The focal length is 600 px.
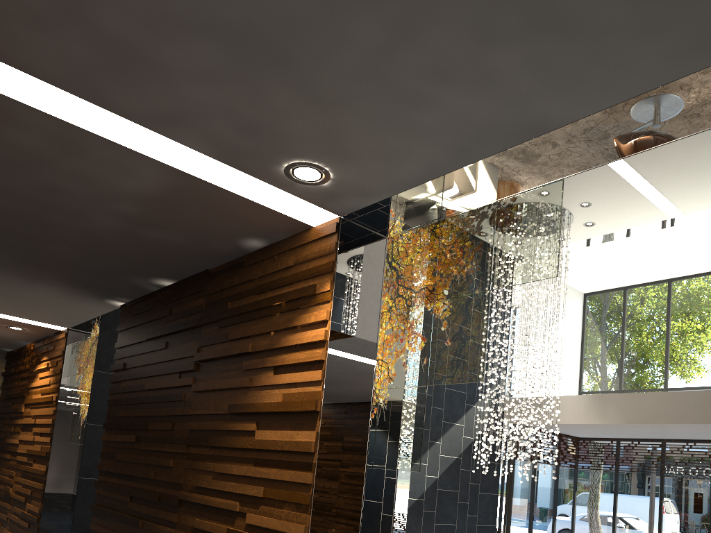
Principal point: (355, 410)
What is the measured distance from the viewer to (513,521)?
1109 cm

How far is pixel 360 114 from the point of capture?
78.7 inches

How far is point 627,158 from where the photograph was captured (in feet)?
25.2

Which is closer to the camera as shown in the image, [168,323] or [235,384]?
[235,384]

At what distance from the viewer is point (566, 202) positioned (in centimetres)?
897

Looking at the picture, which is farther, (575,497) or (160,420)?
(575,497)

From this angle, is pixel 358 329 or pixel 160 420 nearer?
pixel 358 329

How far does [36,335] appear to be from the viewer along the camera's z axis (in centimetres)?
666

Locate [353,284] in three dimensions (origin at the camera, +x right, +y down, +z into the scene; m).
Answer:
(-0.01, -0.60, 2.85)

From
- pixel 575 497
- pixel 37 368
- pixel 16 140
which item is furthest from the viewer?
pixel 575 497

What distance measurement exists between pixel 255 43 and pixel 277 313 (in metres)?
1.49

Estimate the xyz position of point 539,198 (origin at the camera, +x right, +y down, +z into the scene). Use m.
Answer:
(1.07, -1.23, 3.46)

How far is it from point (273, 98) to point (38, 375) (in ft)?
18.9

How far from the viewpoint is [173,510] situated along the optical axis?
12.1 feet

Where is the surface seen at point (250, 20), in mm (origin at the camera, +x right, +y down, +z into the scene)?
(-285, -1056, 1621)

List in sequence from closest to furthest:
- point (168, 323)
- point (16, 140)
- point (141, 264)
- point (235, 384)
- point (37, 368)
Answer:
1. point (16, 140)
2. point (235, 384)
3. point (141, 264)
4. point (168, 323)
5. point (37, 368)

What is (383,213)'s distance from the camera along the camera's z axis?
273 centimetres

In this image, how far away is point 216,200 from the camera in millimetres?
2760

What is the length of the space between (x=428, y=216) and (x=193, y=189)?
3.48 feet

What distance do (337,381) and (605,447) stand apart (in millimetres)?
10737

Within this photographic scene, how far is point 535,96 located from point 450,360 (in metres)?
2.08

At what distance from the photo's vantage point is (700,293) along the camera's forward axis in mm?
11189

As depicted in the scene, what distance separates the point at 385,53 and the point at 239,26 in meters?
0.41
